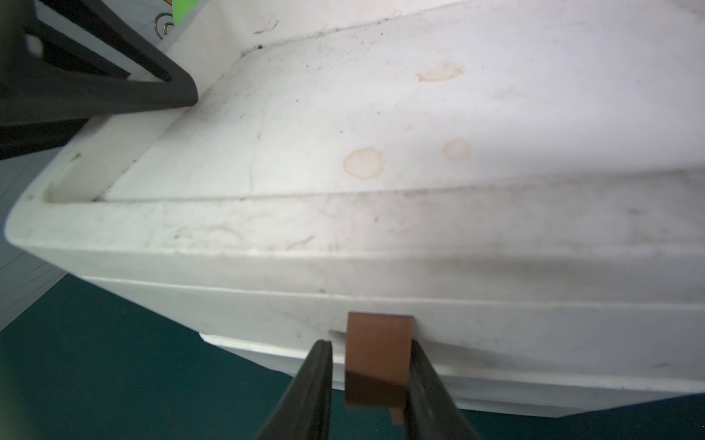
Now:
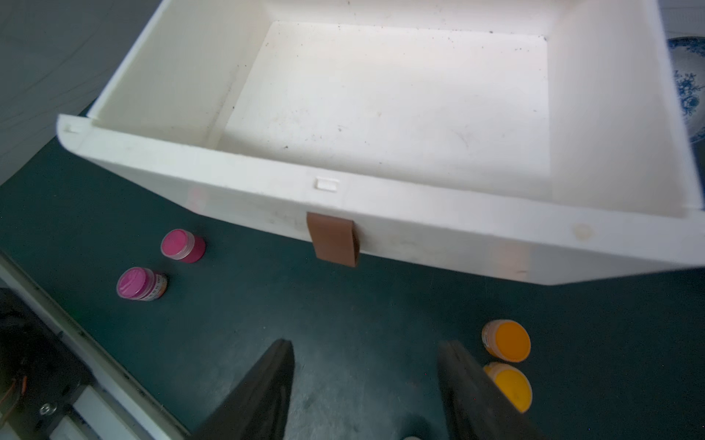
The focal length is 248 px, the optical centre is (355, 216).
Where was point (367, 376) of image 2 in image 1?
out of view
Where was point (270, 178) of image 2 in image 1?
moved
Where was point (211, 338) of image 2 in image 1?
out of view
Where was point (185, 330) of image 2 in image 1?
out of view
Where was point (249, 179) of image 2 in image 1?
moved
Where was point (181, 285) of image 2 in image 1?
out of view
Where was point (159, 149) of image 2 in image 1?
moved
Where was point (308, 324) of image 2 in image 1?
out of view
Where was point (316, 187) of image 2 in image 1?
moved
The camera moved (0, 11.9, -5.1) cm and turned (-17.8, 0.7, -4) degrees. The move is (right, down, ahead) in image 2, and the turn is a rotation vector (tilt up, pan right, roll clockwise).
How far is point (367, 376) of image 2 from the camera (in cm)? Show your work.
In image 1: out of view, so can't triangulate
Estimated depth ≈ 26.1 cm
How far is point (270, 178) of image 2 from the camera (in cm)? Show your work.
In image 1: it moved, so can't triangulate
Estimated depth ≈ 9.6 cm
